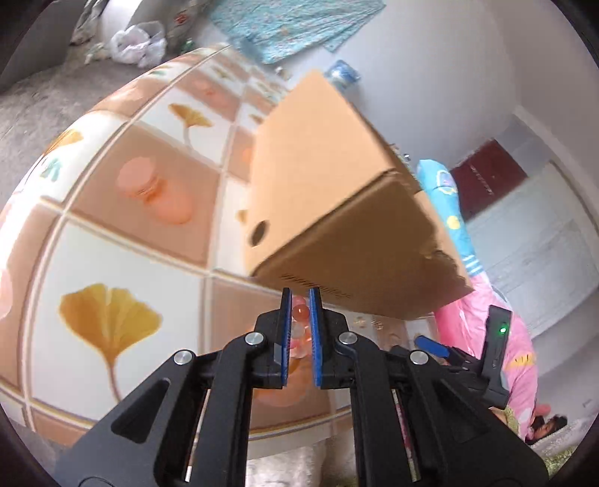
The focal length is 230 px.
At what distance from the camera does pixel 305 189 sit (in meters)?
0.132

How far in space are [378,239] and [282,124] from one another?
0.154m

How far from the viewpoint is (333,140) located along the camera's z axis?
12.9 cm

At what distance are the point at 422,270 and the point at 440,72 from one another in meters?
2.572

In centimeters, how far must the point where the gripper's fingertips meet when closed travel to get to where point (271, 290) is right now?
4.6

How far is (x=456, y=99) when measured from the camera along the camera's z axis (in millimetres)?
1805

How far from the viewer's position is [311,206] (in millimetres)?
122

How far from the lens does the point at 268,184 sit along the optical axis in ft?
0.577

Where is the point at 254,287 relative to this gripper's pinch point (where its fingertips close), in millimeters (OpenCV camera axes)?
(-35, 0, 33)

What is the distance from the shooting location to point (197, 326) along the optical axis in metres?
0.119

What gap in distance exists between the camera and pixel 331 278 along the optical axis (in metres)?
0.159

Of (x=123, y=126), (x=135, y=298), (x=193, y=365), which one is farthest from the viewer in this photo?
(x=123, y=126)

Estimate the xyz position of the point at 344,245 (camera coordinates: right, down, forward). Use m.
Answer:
(0.023, 0.003, 0.126)

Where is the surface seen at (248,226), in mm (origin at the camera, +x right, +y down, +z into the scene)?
(-42, -10, 176)

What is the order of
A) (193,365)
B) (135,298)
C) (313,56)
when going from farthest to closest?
(313,56), (135,298), (193,365)

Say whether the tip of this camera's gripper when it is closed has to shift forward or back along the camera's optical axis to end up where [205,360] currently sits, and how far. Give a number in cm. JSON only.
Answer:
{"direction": "back", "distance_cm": 6.2}

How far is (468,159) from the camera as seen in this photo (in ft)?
8.223

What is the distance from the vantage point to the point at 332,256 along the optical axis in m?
0.135

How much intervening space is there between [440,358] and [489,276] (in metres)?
2.648

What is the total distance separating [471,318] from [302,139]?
82.3 centimetres

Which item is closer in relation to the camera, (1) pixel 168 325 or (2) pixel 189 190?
(1) pixel 168 325

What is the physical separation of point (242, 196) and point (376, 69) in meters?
2.161

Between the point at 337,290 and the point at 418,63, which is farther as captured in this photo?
the point at 418,63

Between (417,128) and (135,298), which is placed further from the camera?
(417,128)

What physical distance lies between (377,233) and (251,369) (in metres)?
0.091

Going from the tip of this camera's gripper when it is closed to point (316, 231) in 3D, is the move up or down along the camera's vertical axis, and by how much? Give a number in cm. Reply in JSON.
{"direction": "up", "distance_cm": 3.9}

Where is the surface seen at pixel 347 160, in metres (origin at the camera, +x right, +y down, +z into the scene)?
(0.023, -0.041, 0.113)
